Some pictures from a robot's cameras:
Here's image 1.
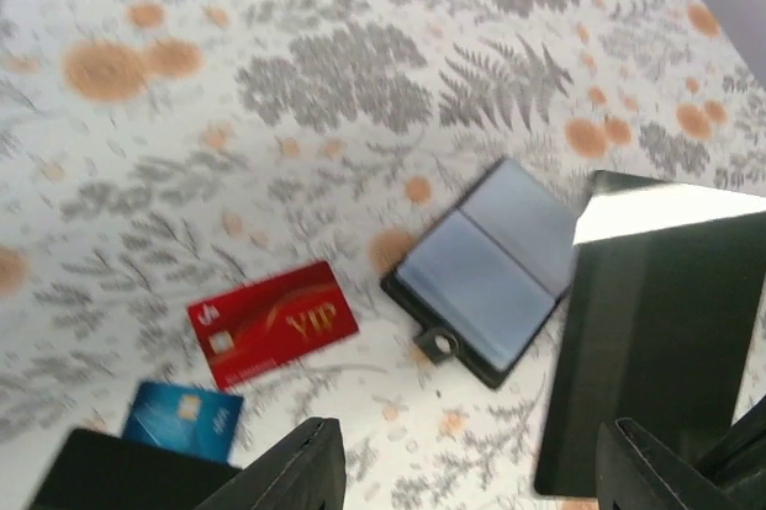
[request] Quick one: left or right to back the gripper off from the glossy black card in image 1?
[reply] Left.
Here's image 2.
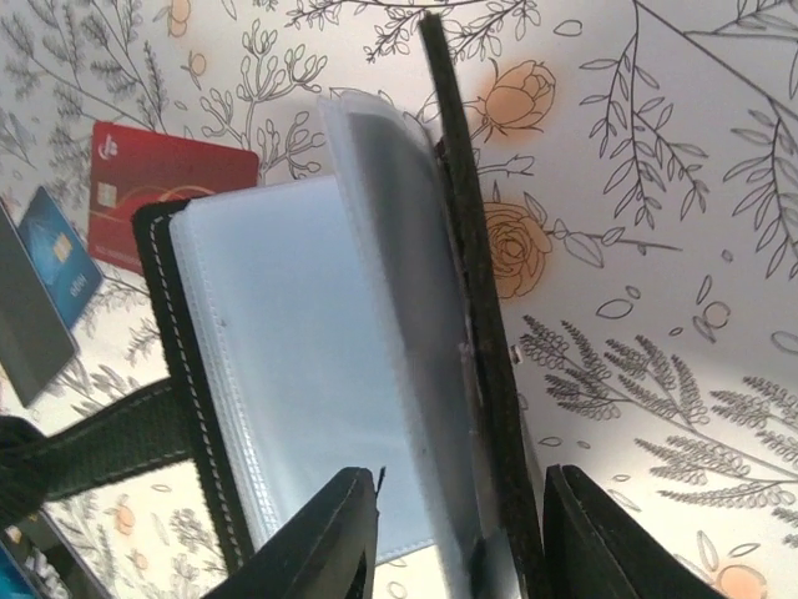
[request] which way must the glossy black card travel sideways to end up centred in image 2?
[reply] Right.
